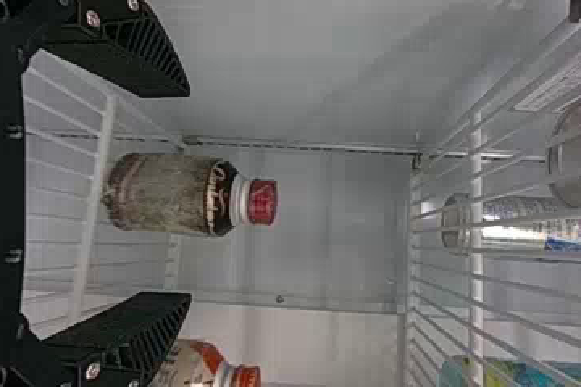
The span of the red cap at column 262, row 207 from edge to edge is 2.2 cm.
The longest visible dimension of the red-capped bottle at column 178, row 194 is 13.0 cm.
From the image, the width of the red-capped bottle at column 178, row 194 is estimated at 6.0 cm.
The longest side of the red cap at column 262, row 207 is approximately 3.3 cm.
